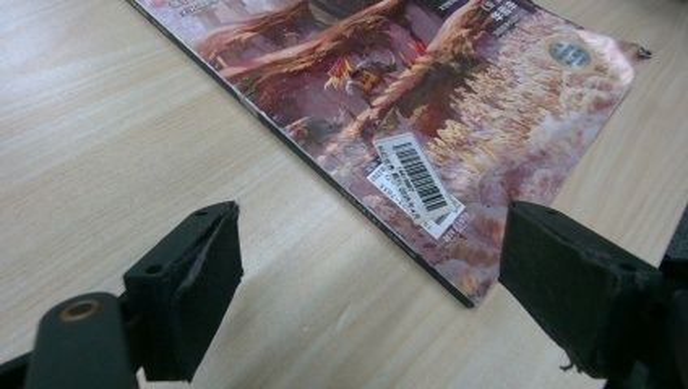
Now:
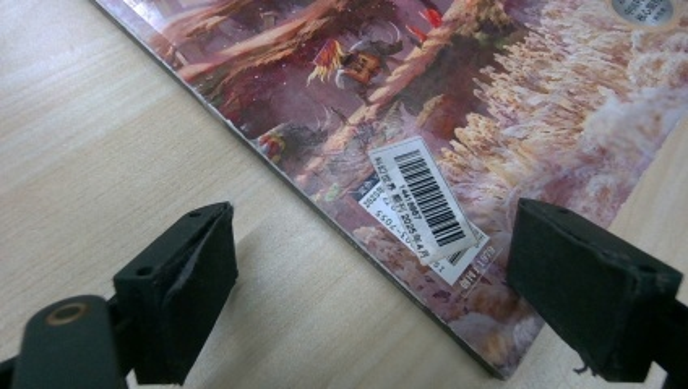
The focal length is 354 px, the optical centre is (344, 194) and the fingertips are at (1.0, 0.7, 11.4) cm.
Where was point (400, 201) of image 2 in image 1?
[398, 178]
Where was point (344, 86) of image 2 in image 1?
[353, 93]
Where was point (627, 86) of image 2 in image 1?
[559, 109]
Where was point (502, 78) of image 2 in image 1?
[471, 96]
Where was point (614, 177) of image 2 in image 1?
[551, 171]
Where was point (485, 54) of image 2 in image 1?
[459, 78]
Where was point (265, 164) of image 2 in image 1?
[291, 147]
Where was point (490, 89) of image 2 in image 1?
[463, 104]
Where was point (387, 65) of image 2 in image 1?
[385, 80]
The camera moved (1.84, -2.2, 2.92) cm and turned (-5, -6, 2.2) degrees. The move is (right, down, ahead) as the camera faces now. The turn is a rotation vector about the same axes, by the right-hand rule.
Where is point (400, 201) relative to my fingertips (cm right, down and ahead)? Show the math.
Same point in image 1: (398, 178)
Lens distortion: small
Corrected for the turn = (398, 178) rotated by (5, 6, -2.2) degrees = (436, 143)
Disparity in y = 143 − 201 = -58 px
Pixels from centre = 143 − 194 = -51 px
Depth = (focal length × move down − pixels from centre × move ahead) ÷ disparity = (354 × (-2.2) − (-51) × 2.92) ÷ (-58) = (-778.8 − (-148.92)) ÷ (-58) = -629.88 ÷ (-58) = 10.9 cm
Right of the camera = (x − centre x) × depth ÷ focal length = (400 − 344) × 10.9 ÷ 354 = 1.7 cm
Down from the camera = (y − centre y) × depth ÷ focal length = (201 − 194) × 10.9 ÷ 354 = 0.2 cm
From the fingertips = (right, down, depth) − fingertips = (1.7, 0.2, 10.9) − (1.0, 0.7, 11.4) = (0.7, -0.5, -0.5) cm
Is that point where the fingertips would close? yes
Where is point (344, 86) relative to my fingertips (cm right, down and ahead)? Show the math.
Same point in image 1: (353, 93)
Lens distortion: small
Corrected for the turn = (353, 93) rotated by (5, 6, -2.2) degrees = (387, 57)
Disparity in x = 387 − 344 = 43 px
Pixels from centre = 387 − 344 = 43 px
Depth = (focal length × move right − pixels from centre × move ahead) ÷ disparity = (354 × 1.84 − 43 × 2.92) ÷ 43 = (651.36 − 125.56) ÷ 43 = 525.8 ÷ 43 = 12.2 cm
Right of the camera = (x − centre x) × depth ÷ focal length = (344 − 344) × 12.2 ÷ 354 = 0.0 cm
Down from the camera = (y − centre y) × depth ÷ focal length = (86 − 194) × 12.2 ÷ 354 = -3.7 cm
From the fingertips = (right, down, depth) − fingertips = (0.0, -3.7, 12.2) − (1.0, 0.7, 11.4) = (-1.0, -4.4, 0.8) cm
Is that point where the fingertips would close? no
